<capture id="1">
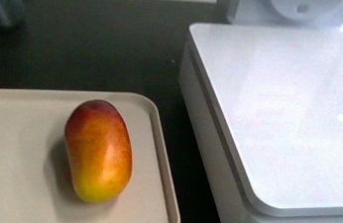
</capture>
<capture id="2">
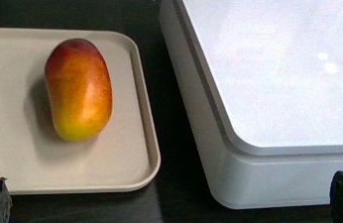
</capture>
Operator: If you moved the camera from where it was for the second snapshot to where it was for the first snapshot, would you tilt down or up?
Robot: up
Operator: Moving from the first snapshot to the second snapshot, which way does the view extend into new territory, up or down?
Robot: down
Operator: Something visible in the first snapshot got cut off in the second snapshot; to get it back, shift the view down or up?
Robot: up
